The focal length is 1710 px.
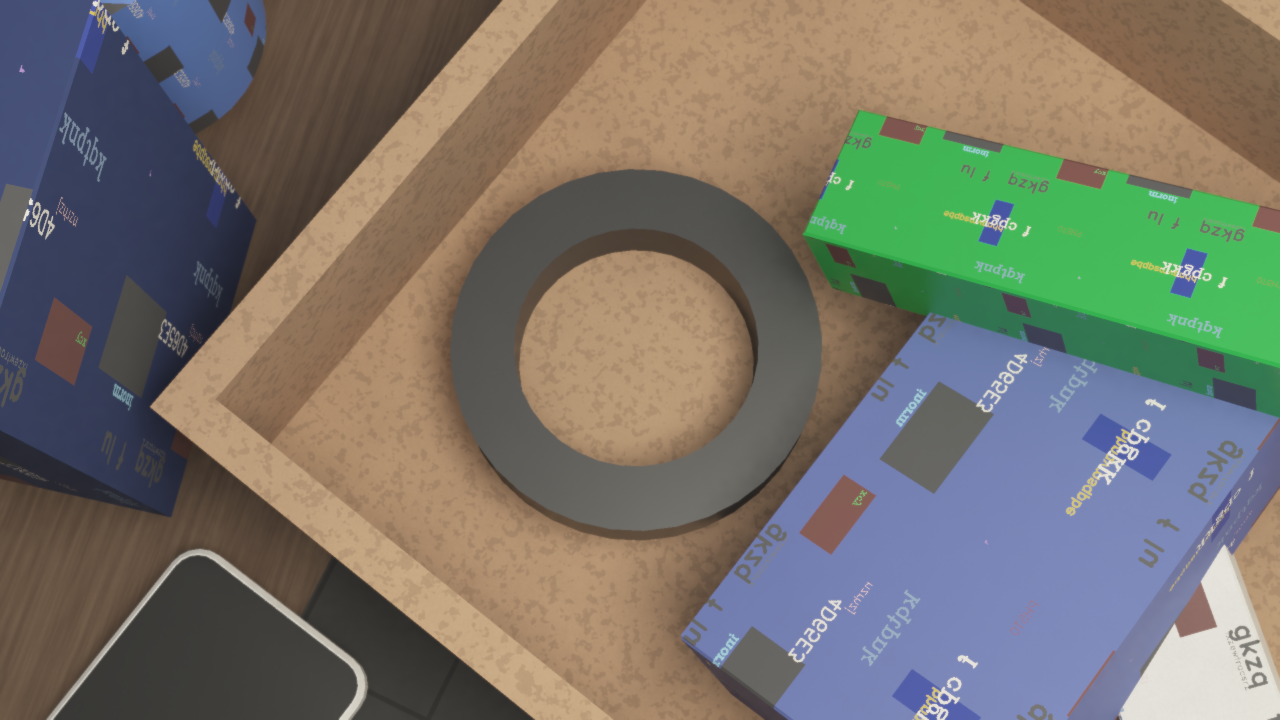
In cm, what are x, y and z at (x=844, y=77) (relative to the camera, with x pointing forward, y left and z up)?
(57.6, -6.9, 9.5)

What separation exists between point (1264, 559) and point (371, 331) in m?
0.294

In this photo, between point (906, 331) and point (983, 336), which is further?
point (906, 331)

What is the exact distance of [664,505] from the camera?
1.703 feet

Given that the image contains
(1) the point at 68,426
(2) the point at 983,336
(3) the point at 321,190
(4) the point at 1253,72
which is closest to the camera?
(1) the point at 68,426

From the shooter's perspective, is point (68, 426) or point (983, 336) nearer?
point (68, 426)

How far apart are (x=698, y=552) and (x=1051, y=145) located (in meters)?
0.181

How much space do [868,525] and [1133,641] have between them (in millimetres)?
77

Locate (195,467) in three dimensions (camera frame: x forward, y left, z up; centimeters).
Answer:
(54.9, 14.3, -3.5)

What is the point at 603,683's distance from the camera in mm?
531

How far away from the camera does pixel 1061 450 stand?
1.540 feet

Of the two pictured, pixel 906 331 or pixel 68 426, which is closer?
pixel 68 426

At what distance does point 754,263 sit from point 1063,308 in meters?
0.116

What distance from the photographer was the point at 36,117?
1.295 feet

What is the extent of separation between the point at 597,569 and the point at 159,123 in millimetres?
191

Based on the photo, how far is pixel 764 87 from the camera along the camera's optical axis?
0.575 meters

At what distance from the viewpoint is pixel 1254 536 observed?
0.541m

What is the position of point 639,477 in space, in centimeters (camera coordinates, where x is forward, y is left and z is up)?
(52.1, 0.0, -3.6)

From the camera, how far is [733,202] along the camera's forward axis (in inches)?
21.30

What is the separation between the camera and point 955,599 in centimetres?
46.0

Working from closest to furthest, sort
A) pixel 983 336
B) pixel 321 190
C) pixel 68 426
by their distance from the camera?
pixel 68 426
pixel 983 336
pixel 321 190

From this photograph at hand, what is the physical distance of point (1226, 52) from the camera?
1.724 ft

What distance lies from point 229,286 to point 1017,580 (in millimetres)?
266
